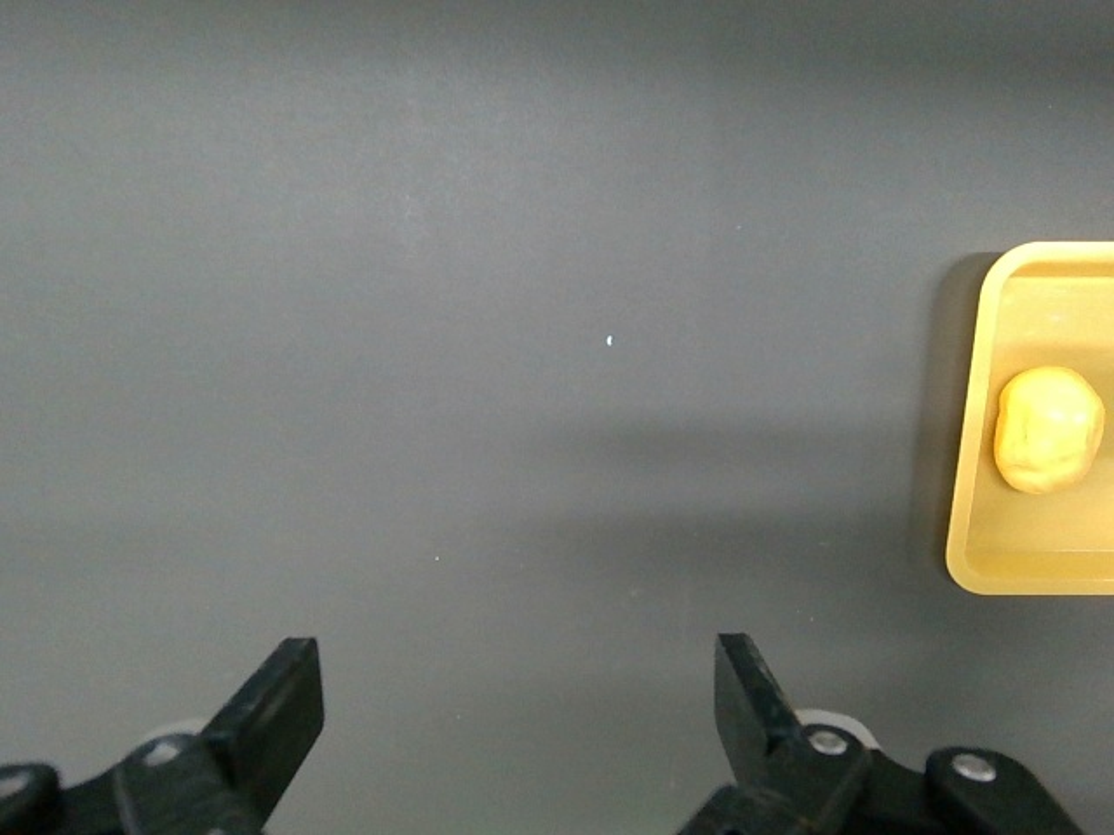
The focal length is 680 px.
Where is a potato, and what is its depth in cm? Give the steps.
Pixel: (1050, 409)
Opposite edges: (1042, 493), (1056, 368)
Span in pixels = √((1056 - 1042)² + (493 - 368)²) = 126 px
Actual span ≈ 9.2 cm
Depth = focal length · actual span / span in pixels = 680 · 9.2 / 126 = 49.7 cm
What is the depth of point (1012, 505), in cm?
52.4
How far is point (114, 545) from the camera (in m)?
0.538
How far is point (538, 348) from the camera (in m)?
0.503
